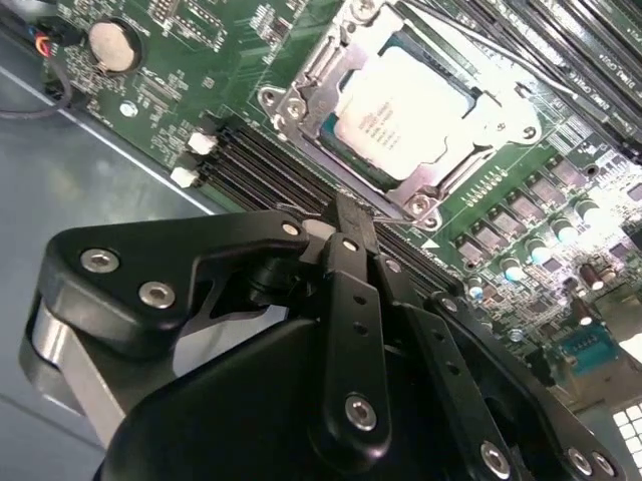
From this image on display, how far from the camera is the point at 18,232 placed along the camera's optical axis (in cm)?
23.3

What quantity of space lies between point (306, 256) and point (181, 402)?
6.3cm

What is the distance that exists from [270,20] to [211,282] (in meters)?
0.117

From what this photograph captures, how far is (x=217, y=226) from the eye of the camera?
100mm

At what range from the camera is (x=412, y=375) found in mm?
89

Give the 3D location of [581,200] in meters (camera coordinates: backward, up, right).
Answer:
(-0.173, 0.016, 0.115)

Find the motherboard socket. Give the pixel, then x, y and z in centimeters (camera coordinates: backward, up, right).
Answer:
(421, 191), at (-17.8, 2.0, 4.6)

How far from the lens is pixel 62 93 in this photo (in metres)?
0.184

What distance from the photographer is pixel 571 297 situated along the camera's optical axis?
20.0 centimetres

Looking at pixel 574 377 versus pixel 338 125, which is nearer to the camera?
pixel 338 125

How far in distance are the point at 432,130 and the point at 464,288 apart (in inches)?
3.37

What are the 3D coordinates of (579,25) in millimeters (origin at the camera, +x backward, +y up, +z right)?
(-139, 75, 92)

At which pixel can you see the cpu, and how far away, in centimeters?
(406, 105), 15.8 centimeters

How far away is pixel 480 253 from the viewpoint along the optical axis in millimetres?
189

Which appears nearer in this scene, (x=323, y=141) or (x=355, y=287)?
(x=355, y=287)

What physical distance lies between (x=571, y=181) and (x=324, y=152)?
0.343ft

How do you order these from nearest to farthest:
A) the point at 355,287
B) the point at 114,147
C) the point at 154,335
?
the point at 154,335
the point at 355,287
the point at 114,147

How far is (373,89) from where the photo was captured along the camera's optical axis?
15.8 centimetres

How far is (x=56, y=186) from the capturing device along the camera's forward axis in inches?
8.13
